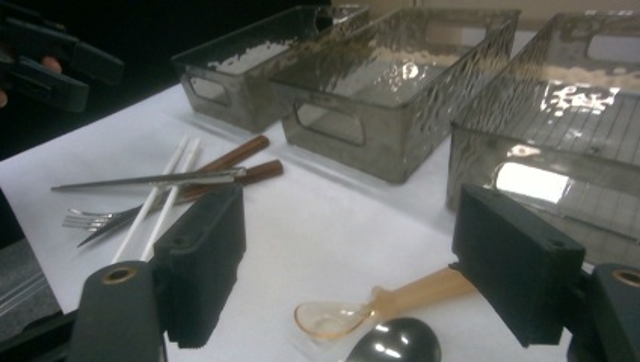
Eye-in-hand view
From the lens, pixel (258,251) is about 0.257m away.
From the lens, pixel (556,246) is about 0.064m away.
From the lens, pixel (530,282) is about 0.068m away.
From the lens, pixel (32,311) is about 1.114m away.
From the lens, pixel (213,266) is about 0.076m away.
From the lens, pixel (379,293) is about 0.207m away.
